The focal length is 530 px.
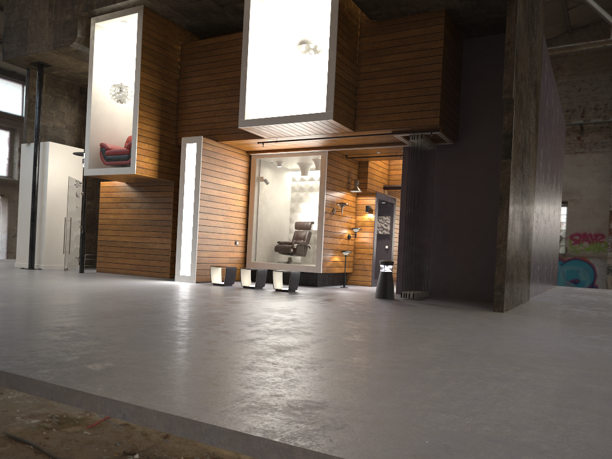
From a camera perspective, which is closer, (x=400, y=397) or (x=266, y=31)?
(x=400, y=397)

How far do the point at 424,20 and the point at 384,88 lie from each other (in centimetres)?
131

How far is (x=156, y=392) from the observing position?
2.74m

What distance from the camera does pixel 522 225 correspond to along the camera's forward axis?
31.0ft

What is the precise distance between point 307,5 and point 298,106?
198 cm

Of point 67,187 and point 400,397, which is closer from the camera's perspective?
point 400,397

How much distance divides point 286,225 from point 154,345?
997 cm

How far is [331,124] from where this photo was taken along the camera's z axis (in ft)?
31.0

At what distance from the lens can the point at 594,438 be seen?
2.37 metres

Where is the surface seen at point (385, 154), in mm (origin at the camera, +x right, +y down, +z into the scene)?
(1804, -2294, 11969)

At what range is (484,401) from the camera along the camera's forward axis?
2.90 metres

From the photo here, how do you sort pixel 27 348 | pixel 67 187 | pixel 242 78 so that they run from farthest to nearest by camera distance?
pixel 67 187
pixel 242 78
pixel 27 348

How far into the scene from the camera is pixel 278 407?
260 cm

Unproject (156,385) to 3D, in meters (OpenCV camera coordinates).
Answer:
(-0.82, 0.71, 2.89)

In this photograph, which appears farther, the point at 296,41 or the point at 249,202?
the point at 249,202

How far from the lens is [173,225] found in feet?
39.8

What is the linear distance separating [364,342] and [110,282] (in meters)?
6.82

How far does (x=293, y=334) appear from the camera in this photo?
192 inches

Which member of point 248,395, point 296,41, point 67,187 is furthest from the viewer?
point 67,187

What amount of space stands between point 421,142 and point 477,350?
18.9ft

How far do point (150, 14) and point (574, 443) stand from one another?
38.1ft

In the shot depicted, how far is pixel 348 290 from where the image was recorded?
11.1m

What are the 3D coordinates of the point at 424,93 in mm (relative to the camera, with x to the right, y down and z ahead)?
(2069, -2847, 9277)
